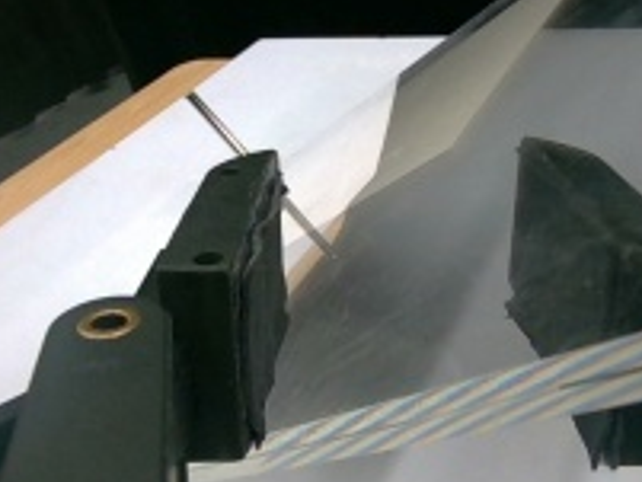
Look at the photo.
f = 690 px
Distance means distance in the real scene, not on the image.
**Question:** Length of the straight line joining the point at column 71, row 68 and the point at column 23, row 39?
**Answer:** 0.7 ft

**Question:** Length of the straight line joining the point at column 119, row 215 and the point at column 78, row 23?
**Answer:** 8.0 ft

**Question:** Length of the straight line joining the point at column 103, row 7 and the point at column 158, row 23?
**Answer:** 0.6 ft

